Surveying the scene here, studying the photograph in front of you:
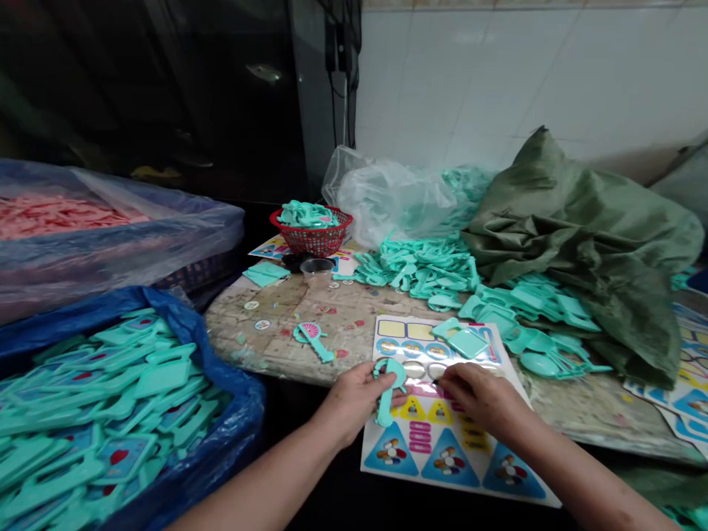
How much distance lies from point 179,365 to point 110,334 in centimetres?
16.8

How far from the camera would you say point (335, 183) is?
2.038 ft

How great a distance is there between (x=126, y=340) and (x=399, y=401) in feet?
1.412

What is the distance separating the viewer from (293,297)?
0.468 m

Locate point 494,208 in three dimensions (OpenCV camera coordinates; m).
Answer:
(0.384, -0.205, 0.632)

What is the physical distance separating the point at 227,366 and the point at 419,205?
24.02 inches

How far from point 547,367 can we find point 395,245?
0.410 meters

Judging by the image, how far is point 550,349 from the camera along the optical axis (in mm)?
359

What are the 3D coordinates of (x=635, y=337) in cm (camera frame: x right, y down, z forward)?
(48.3, 16.4, 38.2)

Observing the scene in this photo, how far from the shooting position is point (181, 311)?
38.6cm

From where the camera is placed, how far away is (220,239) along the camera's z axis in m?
0.622

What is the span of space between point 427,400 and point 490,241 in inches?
16.89

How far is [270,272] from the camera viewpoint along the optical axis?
1.732ft

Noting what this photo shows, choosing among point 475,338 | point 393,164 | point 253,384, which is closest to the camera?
point 253,384

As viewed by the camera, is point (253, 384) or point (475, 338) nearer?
point (253, 384)

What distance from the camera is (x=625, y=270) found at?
52.6cm

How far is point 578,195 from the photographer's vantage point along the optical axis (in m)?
0.680

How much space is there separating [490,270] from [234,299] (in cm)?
55.3

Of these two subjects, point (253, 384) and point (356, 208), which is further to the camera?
point (356, 208)

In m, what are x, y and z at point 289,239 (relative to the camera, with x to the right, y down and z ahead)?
(-0.150, -0.079, 0.546)

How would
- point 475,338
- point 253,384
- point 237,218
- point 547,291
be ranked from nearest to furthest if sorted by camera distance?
1. point 253,384
2. point 475,338
3. point 547,291
4. point 237,218

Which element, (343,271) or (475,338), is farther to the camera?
(343,271)

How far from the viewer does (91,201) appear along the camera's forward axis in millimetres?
798
